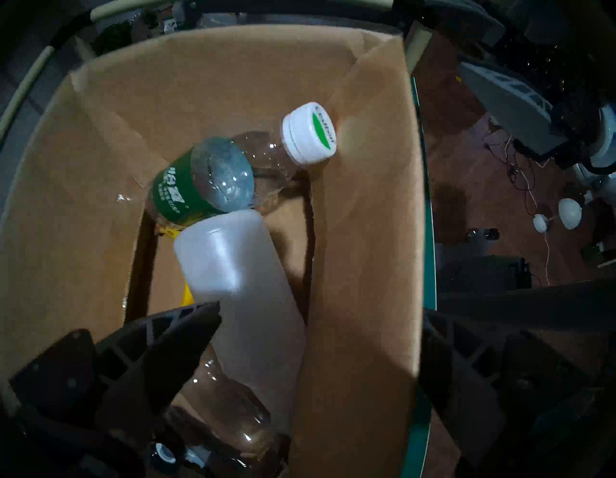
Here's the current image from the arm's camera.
<question>Determine whether the point at (466, 192) is located at a distance greater than 3 m from the camera.
[A] No [B] Yes</question>
<answer>[A]</answer>
<question>Determine whether the point at (444, 125) is located at a distance greater than 0.6 m from the camera.
[A] Yes [B] No</question>
<answer>[A]</answer>
<question>Determine whether the point at (468, 210) is located at a distance greater than 0.8 m from the camera.
[A] No [B] Yes</question>
<answer>[B]</answer>
<question>Determine whether the point at (441, 160) is located at a distance greater than 0.5 m from the camera.
[A] Yes [B] No</question>
<answer>[A]</answer>
